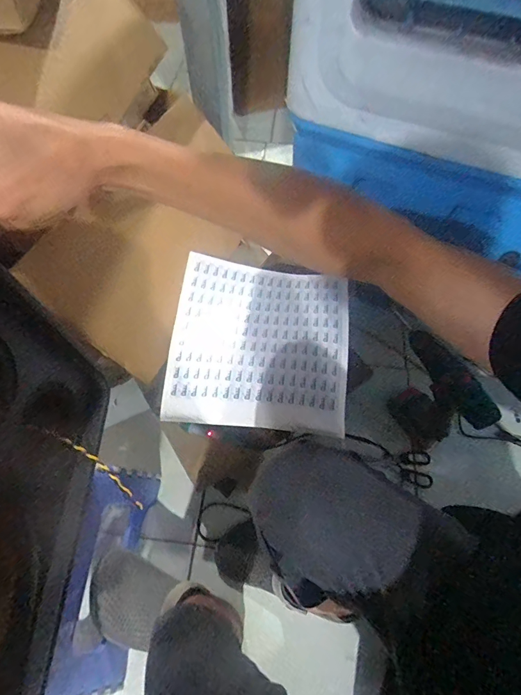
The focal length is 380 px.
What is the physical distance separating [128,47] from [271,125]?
0.858 m

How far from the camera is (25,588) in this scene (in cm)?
35.8

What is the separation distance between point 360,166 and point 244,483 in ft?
1.805

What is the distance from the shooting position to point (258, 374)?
21.06 inches

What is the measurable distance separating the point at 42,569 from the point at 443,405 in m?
0.732

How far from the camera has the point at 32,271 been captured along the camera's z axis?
0.457 meters

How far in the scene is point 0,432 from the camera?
38.0cm

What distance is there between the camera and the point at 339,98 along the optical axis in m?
0.468

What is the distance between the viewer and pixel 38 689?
0.332 meters

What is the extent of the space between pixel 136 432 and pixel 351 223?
0.648 metres

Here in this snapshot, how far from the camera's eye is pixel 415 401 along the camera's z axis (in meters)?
0.798

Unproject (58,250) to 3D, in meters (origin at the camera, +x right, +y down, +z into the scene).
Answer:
(-0.253, -0.121, 0.475)

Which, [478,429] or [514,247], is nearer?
[514,247]

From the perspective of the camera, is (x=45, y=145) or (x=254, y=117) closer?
(x=45, y=145)

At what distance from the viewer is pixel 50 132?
0.701ft

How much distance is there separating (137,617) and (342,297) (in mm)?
557

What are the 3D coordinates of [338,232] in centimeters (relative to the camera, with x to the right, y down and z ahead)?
(6.2, -9.1, 30.1)

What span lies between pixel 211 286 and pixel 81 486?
0.334 meters

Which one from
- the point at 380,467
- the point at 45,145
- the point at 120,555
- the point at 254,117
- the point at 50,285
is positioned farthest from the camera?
the point at 254,117

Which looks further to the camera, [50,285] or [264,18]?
[264,18]

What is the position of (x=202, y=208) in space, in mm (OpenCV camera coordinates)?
(-43, -104, 284)

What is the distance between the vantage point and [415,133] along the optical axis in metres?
0.506

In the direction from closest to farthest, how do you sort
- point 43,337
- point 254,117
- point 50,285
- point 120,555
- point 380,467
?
point 43,337 → point 50,285 → point 120,555 → point 380,467 → point 254,117
